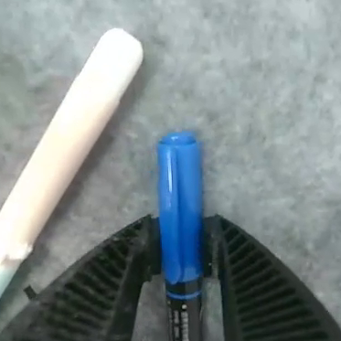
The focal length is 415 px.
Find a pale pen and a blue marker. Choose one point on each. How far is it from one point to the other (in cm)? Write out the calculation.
Pale pen: pixel (58, 162), depth ≈ 10.5 cm
Blue marker: pixel (177, 198), depth ≈ 10.8 cm
Gap in the image plane ≈ 3.1 cm
Depth gap = 10.8 - 10.5 = 0.3 cm
Distance = sqrt(gap in the image plane^2 + depth gap^2) = sqrt(3.1^2 + 0.3^2) = 3.1 cm
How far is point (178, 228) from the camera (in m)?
0.109
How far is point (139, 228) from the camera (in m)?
0.113
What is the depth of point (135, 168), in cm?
11.0
